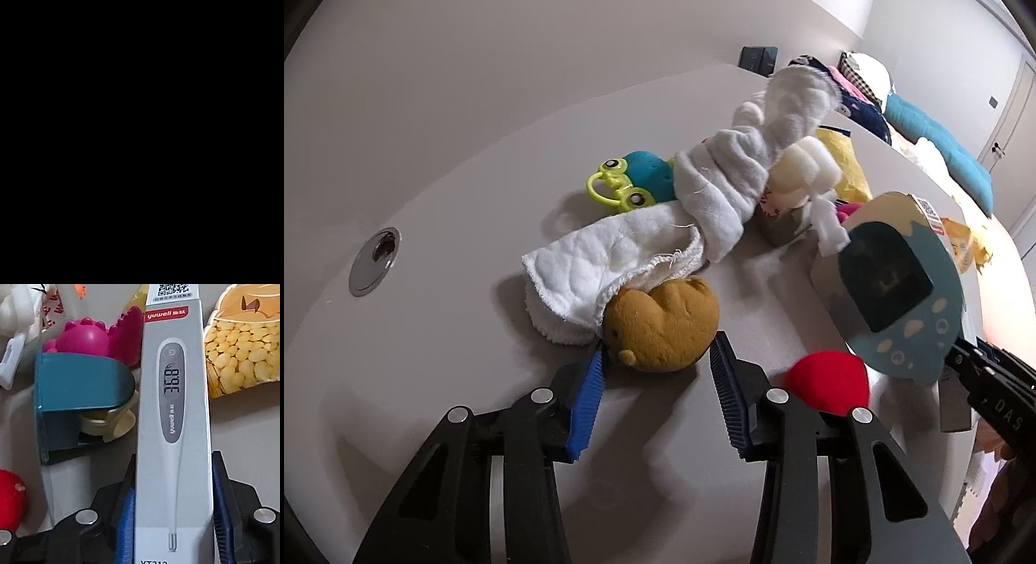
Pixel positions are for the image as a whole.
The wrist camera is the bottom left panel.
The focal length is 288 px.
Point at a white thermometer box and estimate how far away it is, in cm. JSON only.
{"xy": [175, 366], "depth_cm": 10.9}
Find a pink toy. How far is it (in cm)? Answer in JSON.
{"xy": [86, 338], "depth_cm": 15.3}
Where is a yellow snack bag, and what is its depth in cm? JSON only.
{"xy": [278, 338], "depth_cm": 13.0}
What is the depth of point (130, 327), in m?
0.161
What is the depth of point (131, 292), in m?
0.237
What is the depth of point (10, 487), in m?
0.126
